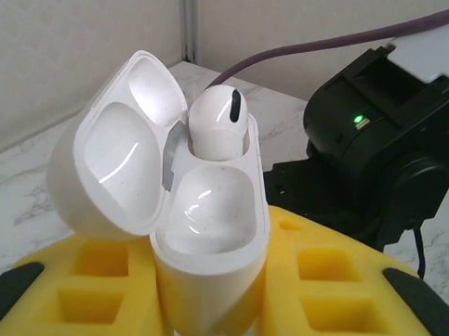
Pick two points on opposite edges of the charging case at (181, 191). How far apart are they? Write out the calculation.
Physical span ≈ 4.5 cm
Endpoints: (89, 102), (261, 269)
Span in pixels = sqrt((261 - 89)^2 + (269 - 102)^2) = 240 px
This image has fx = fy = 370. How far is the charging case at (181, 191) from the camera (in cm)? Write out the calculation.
Depth = focal length * physical span / span in pixels = 370 * 4.5 / 240 = 6.9 cm
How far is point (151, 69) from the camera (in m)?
0.096
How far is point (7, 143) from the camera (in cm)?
67.2
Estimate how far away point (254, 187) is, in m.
0.077
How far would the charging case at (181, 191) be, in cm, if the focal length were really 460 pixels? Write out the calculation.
Depth = focal length * physical span / span in pixels = 460 * 4.5 / 240 = 8.6 cm
